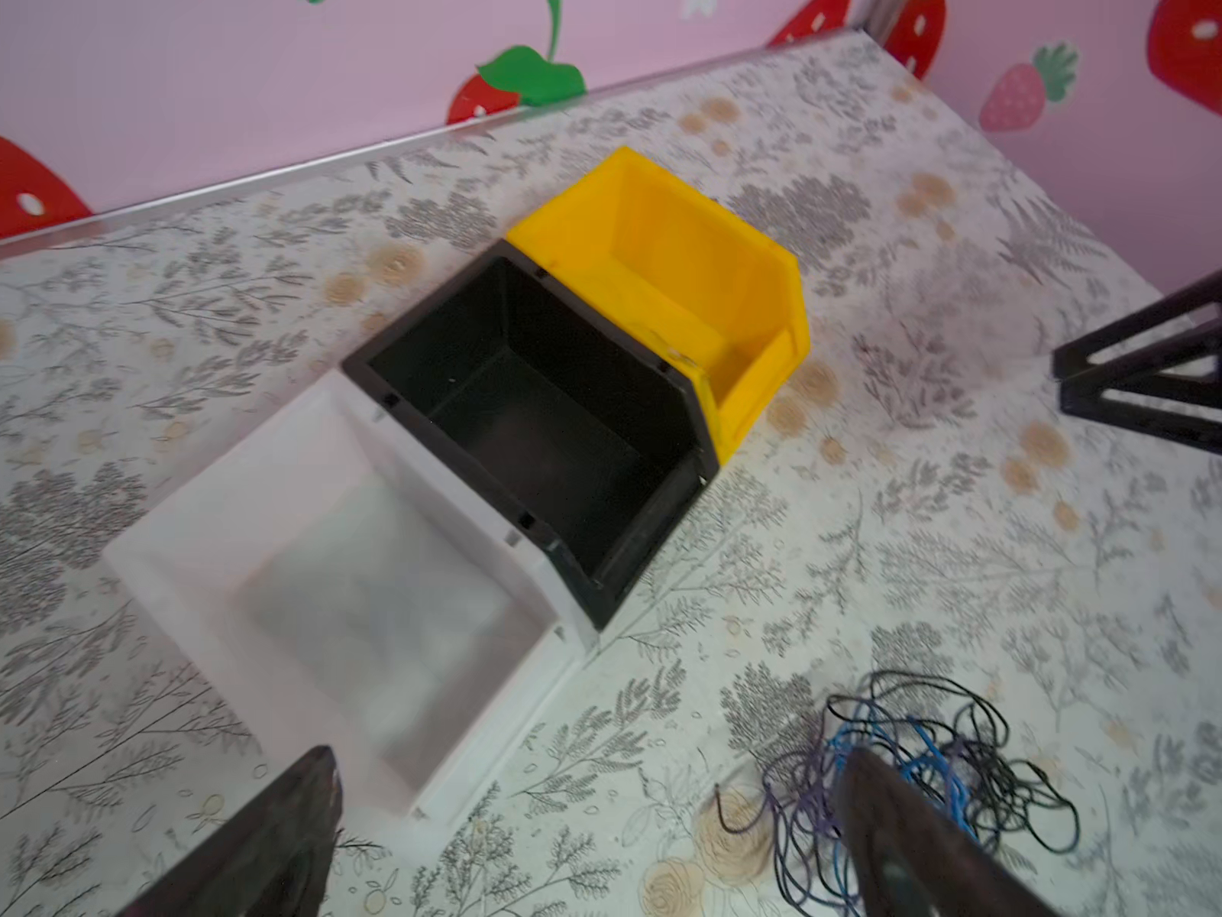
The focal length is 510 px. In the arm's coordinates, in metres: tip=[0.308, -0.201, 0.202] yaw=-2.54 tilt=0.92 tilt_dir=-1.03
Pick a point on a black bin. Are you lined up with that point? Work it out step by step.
Black bin: pixel (561, 418)
Spot straight below the gripper: (559, 756)
Offset right in the image ≈ -0.003 m
Offset up in the image ≈ 0.193 m
Image right, in the arm's axes = (cos(yaw), sin(yaw)) = (cos(-2.54), sin(-2.54)) = (-0.824, -0.566)
Image up, in the arm's axes = (-sin(yaw), cos(yaw)) = (0.566, -0.824)
Move = offset right · image right + offset up · image up = -0.003 · (-0.824, -0.566) + 0.193 · (0.566, -0.824) = (0.112, -0.157) m
Goal = tip + move = (0.308, -0.201) + (0.112, -0.157) = (0.420, -0.358) m
Distance to move = √(0.112² + (-0.157)²) = 0.193 m
Lined up (within 0.02 m)? 0.193 ≥ 0.02, so no
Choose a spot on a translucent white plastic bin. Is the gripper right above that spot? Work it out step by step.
Translucent white plastic bin: pixel (363, 606)
Spot straight below the gripper: (559, 756)
Offset right in the image ≈ -0.112 m
Offset up in the image ≈ 0.072 m
Image right, in the arm's axes = (cos(yaw), sin(yaw)) = (cos(-2.54), sin(-2.54)) = (-0.824, -0.566)
Image up, in the arm's axes = (-sin(yaw), cos(yaw)) = (0.566, -0.824)
Move = offset right · image right + offset up · image up = -0.112 · (-0.824, -0.566) + 0.072 · (0.566, -0.824) = (0.133, 0.004) m
Goal = tip + move = (0.308, -0.201) + (0.133, 0.004) = (0.441, -0.197) m
Distance to move = √(0.133² + 0.004²) = 0.133 m
Lined up (within 0.02 m)? 0.133 ≥ 0.02, so no
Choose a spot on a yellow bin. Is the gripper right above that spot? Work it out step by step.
Yellow bin: pixel (683, 275)
Spot straight below the gripper: (559, 756)
Offset right in the image ≈ 0.086 m
Offset up in the image ≈ 0.301 m
Image right, in the arm's axes = (cos(yaw), sin(yaw)) = (cos(-2.54), sin(-2.54)) = (-0.824, -0.566)
Image up, in the arm's axes = (-sin(yaw), cos(yaw)) = (0.566, -0.824)
Move = offset right · image right + offset up · image up = 0.086 · (-0.824, -0.566) + 0.301 · (0.566, -0.824) = (0.100, -0.297) m
Goal = tip + move = (0.308, -0.201) + (0.100, -0.297) = (0.408, -0.498) m
Distance to move = √(0.100² + (-0.297)²) = 0.313 m
Lined up (within 0.02 m)? 0.313 ≥ 0.02, so no
